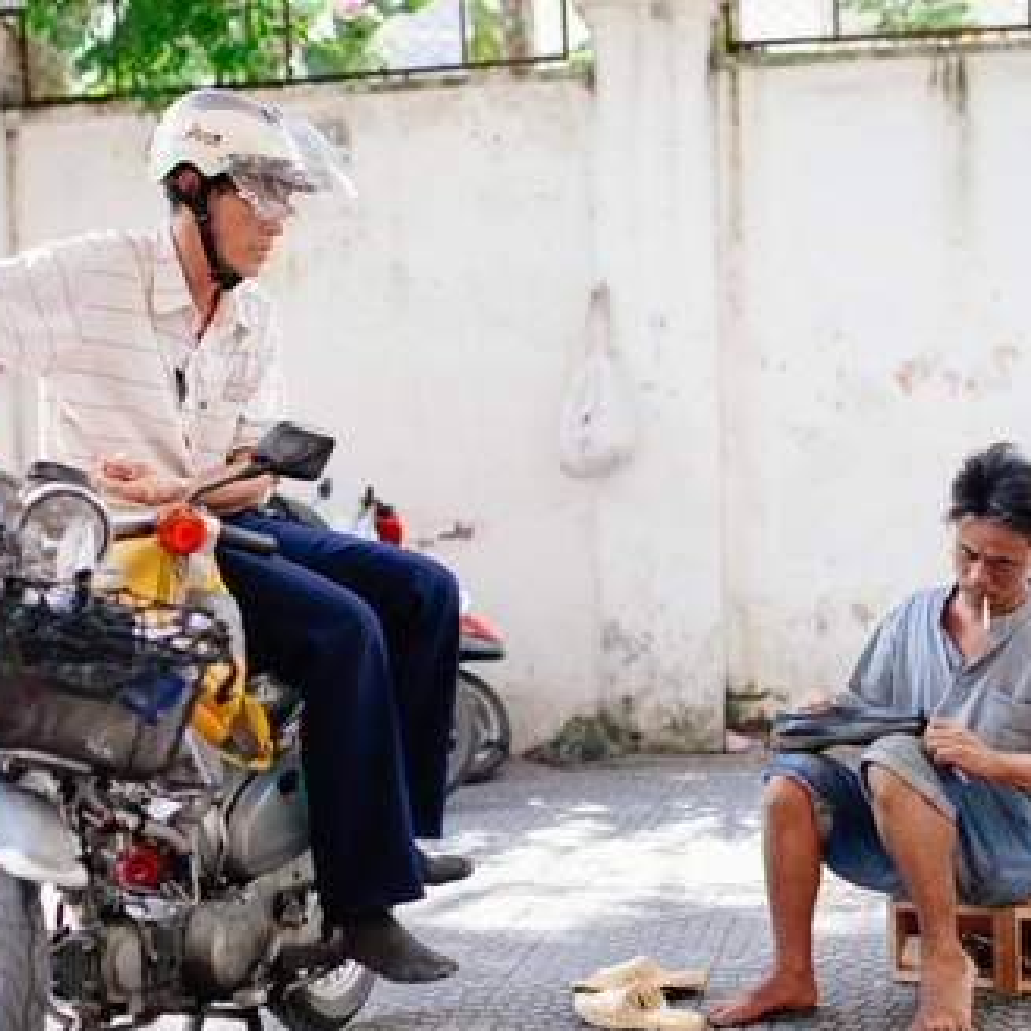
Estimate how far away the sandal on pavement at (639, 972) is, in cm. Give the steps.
Opposite edges: (572, 982), (706, 981)
Actual size: about 32.9 cm
Apparent size = sqrt((706 - 572)^2 + (982 - 981)^2) = 134 px
Focal length: about 1840 px
Depth = focal length * actual size / apparent size = 1840 * 32.9 / 134 = 451.8 cm
